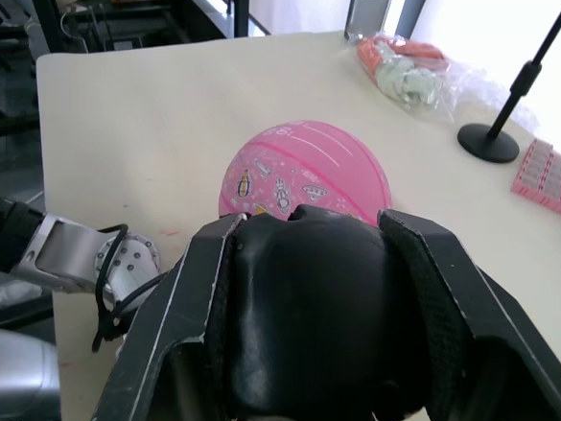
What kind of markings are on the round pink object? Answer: It has small printed drawings and white lines on its surface.
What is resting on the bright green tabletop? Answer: The tabletop is not bright green; it is a pale, off-white color, with several items on it.
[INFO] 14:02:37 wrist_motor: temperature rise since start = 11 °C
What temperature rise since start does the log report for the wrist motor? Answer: The log reports a temperature rise of 11 °C.
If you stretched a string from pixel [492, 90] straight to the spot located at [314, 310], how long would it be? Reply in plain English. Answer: Measured in 3D, the distance from pixel [492, 90] to the spot located at [314, 310] is 0.791 m.
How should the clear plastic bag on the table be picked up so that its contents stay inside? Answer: Grip it gently and keep any opening facing up so nothing spills out.
